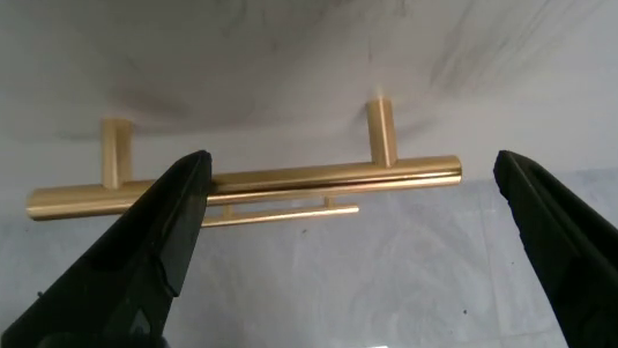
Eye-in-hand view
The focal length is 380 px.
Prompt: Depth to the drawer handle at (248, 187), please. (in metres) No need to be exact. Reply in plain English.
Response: Seen from the camera, the drawer handle at (248, 187) lies at a depth of 0.16 metres.

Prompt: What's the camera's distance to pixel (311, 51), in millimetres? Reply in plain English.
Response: Seen from the camera, pixel (311, 51) lies at a depth of 147 millimetres.

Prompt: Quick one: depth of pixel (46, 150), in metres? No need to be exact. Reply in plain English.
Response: Looking through the camera, pixel (46, 150) is about 0.21 metres away.

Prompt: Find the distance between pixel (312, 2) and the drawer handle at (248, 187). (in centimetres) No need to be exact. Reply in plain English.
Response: In the real scene, pixel (312, 2) and the drawer handle at (248, 187) are separated by 8 centimetres, point to point.

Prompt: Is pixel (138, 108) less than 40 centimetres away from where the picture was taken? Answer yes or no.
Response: Yes

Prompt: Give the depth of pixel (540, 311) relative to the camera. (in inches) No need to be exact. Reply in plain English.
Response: Along the camera's viewing axis, pixel (540, 311) is 23 inches out.

